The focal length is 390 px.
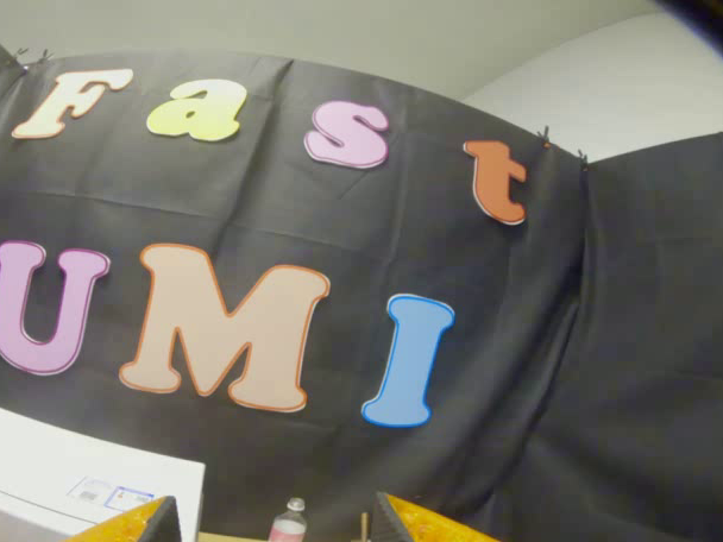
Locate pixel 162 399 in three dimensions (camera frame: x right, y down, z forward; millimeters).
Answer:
(-385, 279, 626)

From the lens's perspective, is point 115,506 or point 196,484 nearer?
point 115,506

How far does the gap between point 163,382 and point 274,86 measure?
889mm

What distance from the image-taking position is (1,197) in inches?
24.25

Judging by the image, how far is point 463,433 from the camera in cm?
77.3

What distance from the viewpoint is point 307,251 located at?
0.795 metres

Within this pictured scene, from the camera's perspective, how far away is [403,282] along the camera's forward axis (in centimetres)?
83.3

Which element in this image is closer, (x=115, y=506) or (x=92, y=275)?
(x=115, y=506)

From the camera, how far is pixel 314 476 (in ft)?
2.216

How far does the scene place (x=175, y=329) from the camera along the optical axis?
671 mm

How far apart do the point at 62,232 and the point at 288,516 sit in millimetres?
832

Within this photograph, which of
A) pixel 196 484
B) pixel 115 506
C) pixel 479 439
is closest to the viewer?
pixel 115 506

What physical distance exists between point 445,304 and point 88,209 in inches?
33.06

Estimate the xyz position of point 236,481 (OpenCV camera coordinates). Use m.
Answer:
(-0.239, 0.481, 0.625)

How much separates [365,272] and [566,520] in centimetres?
77.6

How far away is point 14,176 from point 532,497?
5.161 feet

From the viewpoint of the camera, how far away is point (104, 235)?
0.680 meters

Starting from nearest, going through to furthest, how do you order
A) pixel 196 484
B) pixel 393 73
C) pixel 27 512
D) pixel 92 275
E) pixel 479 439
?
pixel 27 512 < pixel 196 484 < pixel 92 275 < pixel 479 439 < pixel 393 73

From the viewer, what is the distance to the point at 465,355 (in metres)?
0.838

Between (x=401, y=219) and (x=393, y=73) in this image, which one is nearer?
(x=401, y=219)

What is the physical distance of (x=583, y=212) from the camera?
3.297ft

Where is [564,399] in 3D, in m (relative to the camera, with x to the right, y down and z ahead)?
(0.517, 0.316, 0.789)

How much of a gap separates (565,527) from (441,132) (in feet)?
3.717
